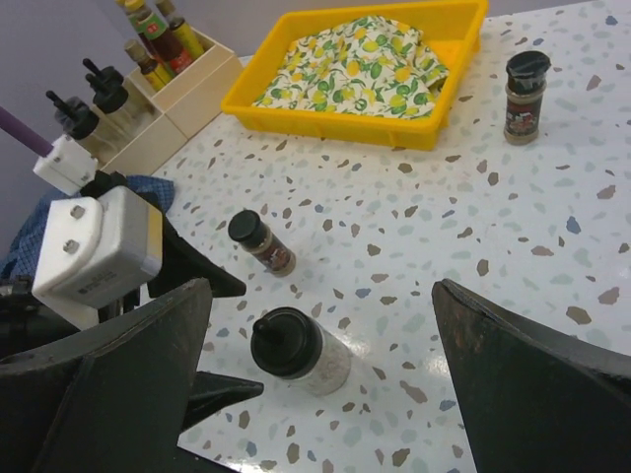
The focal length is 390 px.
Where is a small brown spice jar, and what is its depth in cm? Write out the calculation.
Pixel: (246, 229)
Edges: (253, 255), (272, 232)
Apparent size = sqrt((272 - 253)**2 + (255 - 232)**2) = 30 px
Physical size ~ 3.4 cm
Distance from the camera = focal length * physical size / apparent size = 390 * 3.4 / 30 = 44.2 cm
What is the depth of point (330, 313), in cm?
46.1
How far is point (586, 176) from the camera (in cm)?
42.9
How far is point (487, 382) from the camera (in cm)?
10.0
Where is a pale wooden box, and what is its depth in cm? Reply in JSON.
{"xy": [187, 103], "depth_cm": 69.1}
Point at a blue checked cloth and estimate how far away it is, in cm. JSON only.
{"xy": [21, 261], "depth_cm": 63.4}
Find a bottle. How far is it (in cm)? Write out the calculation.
Pixel: (292, 347)
Edges: (286, 379), (315, 321)
Apparent size = sqrt((315 - 286)**2 + (379 - 321)**2) = 65 px
Physical size ~ 5.6 cm
Distance from the camera = focal length * physical size / apparent size = 390 * 5.6 / 65 = 33.6 cm
